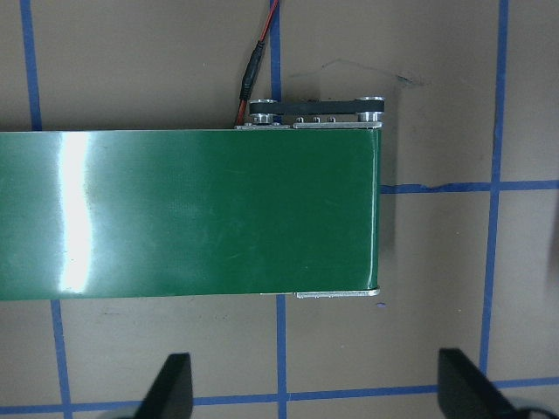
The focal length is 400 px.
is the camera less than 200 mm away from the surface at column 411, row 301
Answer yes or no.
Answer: no
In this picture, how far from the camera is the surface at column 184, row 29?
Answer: approximately 402 mm
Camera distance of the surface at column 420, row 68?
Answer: approximately 422 mm
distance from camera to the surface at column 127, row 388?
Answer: approximately 457 mm
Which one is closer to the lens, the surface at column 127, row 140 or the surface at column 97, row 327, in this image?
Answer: the surface at column 127, row 140
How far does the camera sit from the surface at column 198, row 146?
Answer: approximately 358 mm
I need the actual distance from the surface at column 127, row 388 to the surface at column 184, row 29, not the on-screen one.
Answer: approximately 394 mm
